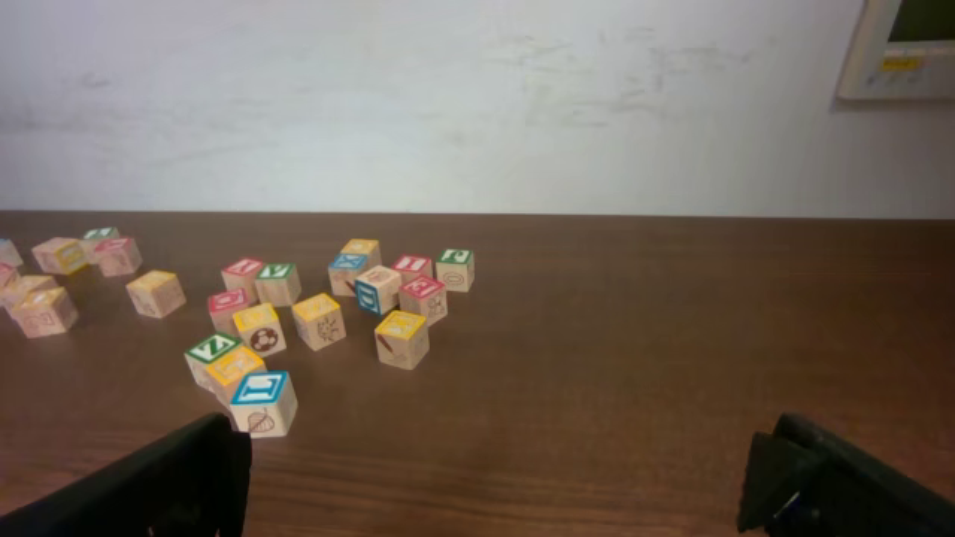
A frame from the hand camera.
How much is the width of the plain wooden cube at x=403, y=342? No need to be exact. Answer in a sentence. The plain wooden cube at x=403, y=342 measures 0.04 meters across.
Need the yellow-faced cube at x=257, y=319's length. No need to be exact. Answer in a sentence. The overall length of the yellow-faced cube at x=257, y=319 works out to 0.04 meters.
